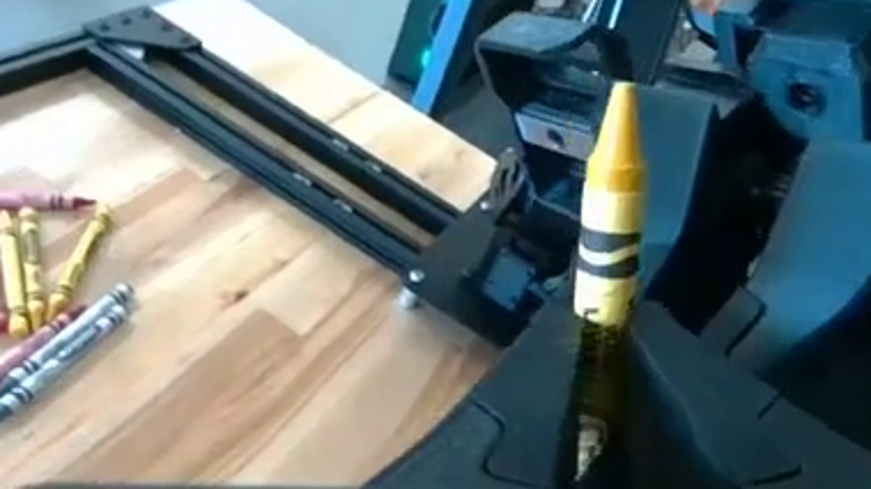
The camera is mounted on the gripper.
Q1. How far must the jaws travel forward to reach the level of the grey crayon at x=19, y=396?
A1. 21.5 cm

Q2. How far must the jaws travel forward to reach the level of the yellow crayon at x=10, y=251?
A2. 29.0 cm

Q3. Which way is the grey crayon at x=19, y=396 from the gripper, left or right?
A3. left

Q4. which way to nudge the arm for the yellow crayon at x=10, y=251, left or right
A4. left

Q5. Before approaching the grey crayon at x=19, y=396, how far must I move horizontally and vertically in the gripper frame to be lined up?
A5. left: 26.8 cm, down: 15.4 cm

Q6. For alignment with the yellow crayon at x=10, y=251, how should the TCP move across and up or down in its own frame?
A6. left: 31.2 cm, down: 10.7 cm

